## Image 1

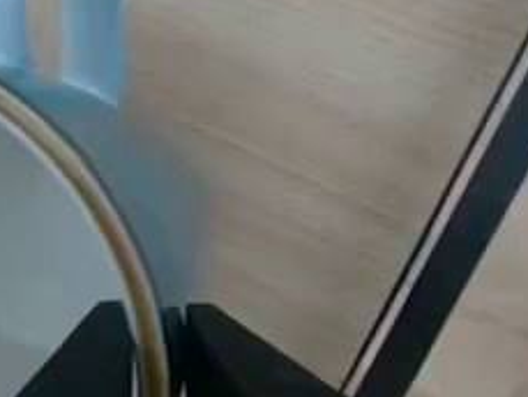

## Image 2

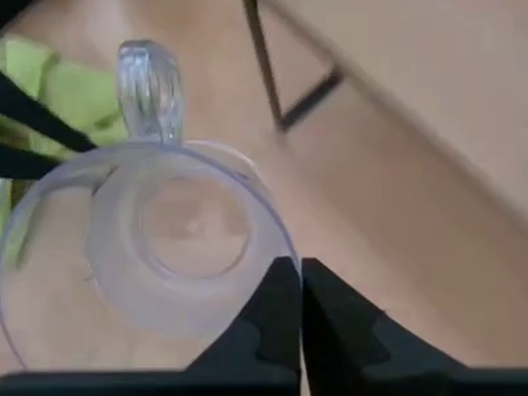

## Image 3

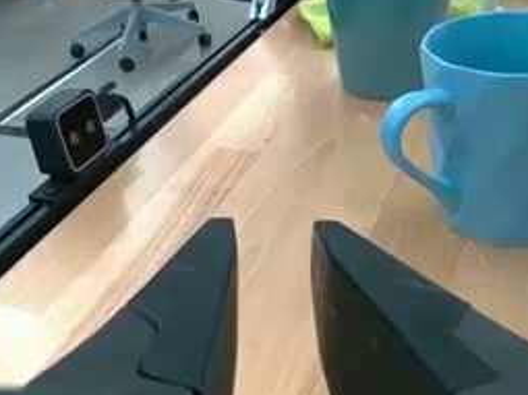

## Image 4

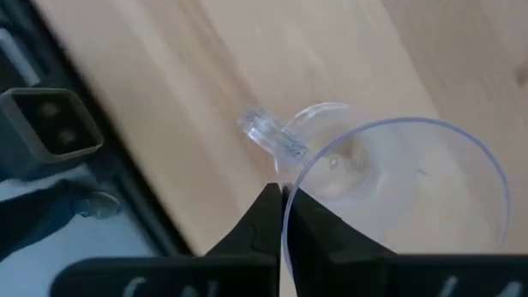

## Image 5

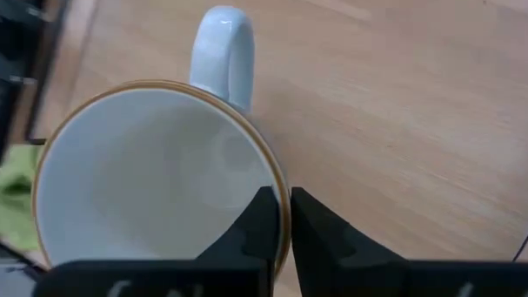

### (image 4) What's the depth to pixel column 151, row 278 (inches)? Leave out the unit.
1.4

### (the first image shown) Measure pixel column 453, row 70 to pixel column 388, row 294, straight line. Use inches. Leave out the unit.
2.5

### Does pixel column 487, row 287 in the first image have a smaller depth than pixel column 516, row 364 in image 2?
No.

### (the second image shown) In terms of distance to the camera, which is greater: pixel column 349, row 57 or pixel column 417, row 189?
pixel column 417, row 189

